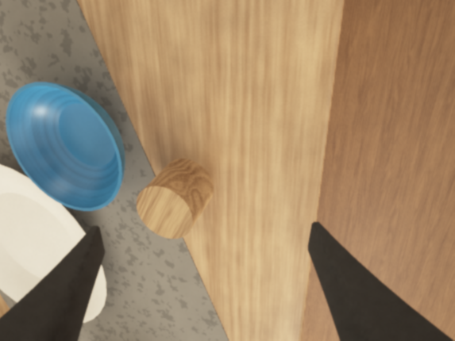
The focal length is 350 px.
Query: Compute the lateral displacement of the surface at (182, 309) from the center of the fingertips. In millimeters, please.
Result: left 22
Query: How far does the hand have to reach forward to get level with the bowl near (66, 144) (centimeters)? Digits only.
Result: 19.5
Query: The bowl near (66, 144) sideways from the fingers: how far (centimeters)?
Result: left 13.3
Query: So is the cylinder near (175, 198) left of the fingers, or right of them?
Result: left
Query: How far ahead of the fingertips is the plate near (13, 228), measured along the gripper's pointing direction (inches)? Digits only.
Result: 9.1
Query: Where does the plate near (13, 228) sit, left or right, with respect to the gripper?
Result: left
